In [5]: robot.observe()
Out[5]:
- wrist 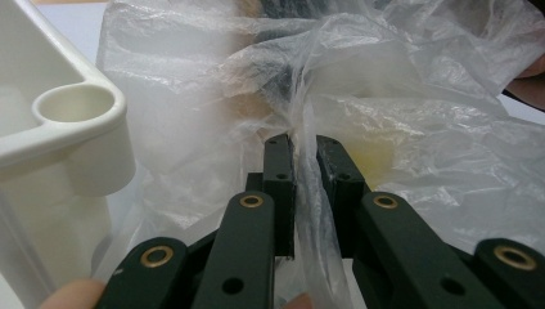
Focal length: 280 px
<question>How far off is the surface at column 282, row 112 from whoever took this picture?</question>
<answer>In camera coordinates, the surface at column 282, row 112 has a depth of 0.143 m.</answer>
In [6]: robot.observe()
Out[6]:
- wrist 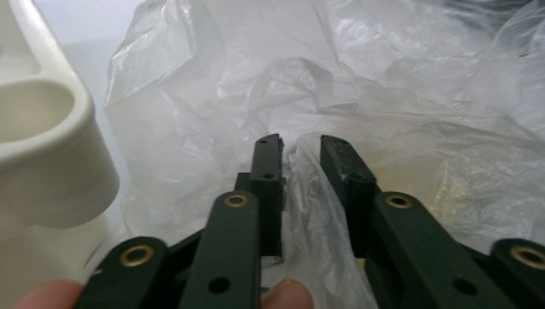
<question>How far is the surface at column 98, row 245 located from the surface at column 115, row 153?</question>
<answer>distance from the surface at column 98, row 245 to the surface at column 115, row 153 is roughly 0.057 m</answer>
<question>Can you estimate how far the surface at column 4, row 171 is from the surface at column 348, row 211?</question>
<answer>Measured point to point, the surface at column 348, row 211 and the surface at column 4, row 171 are 0.074 m apart.</answer>
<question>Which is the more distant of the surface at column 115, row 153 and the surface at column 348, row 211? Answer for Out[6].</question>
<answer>Of the surface at column 115, row 153 and the surface at column 348, row 211, the one sitting further away is the surface at column 115, row 153.</answer>
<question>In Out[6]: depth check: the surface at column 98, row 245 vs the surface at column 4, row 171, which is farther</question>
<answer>Of the surface at column 98, row 245 and the surface at column 4, row 171, the one sitting further away is the surface at column 98, row 245.</answer>
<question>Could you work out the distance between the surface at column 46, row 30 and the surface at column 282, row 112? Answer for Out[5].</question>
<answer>The distance separating the surface at column 46, row 30 and the surface at column 282, row 112 is roughly 0.096 m.</answer>
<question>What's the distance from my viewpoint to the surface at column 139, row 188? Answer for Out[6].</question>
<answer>The distance from the camera to the surface at column 139, row 188 is 0.127 m.</answer>
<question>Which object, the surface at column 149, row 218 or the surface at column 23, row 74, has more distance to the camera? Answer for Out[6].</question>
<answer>Depth comparison of the surface at column 149, row 218 and the surface at column 23, row 74: the farther is the surface at column 23, row 74.</answer>
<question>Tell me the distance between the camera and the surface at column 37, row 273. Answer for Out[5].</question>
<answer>The estimated depth of the surface at column 37, row 273 from the camera is 0.062 m.</answer>
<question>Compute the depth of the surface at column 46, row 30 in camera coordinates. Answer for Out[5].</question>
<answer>In camera coordinates, the surface at column 46, row 30 has a depth of 0.088 m.</answer>
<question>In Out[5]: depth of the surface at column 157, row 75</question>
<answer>The camera is separated from the surface at column 157, row 75 by 0.160 m.</answer>
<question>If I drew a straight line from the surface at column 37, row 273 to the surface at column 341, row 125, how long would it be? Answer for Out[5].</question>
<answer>The vector from the surface at column 37, row 273 to the surface at column 341, row 125 has a length of 0.137 m.</answer>
